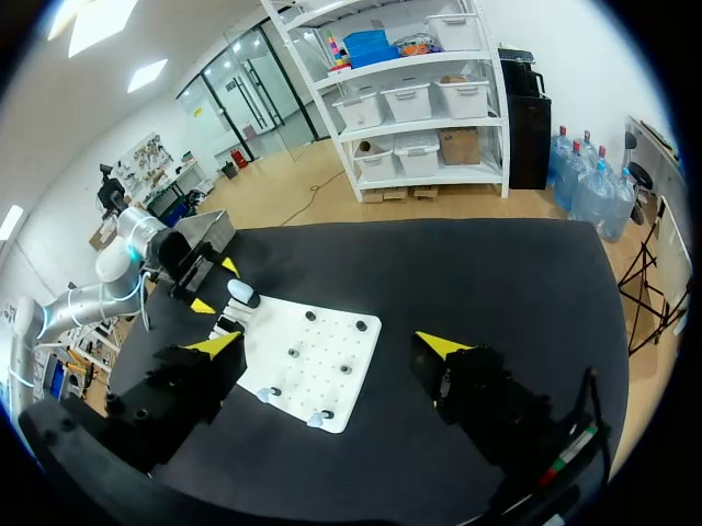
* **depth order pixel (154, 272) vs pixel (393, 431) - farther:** pixel (154, 272)
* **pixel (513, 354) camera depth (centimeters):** 19.0
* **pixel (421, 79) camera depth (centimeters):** 115.0
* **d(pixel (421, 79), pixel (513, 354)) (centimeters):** 166.3
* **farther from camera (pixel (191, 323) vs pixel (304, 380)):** pixel (191, 323)
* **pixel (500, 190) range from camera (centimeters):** 133.5
